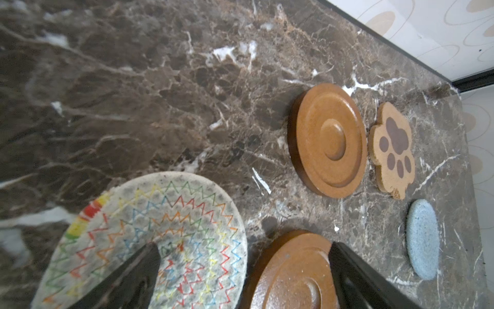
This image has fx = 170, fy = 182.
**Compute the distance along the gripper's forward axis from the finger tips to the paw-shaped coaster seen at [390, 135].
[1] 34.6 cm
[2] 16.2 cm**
[2] 16.2 cm

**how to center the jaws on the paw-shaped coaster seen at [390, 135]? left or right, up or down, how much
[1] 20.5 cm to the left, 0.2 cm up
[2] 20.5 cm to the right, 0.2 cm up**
[2] 20.5 cm to the right, 0.2 cm up

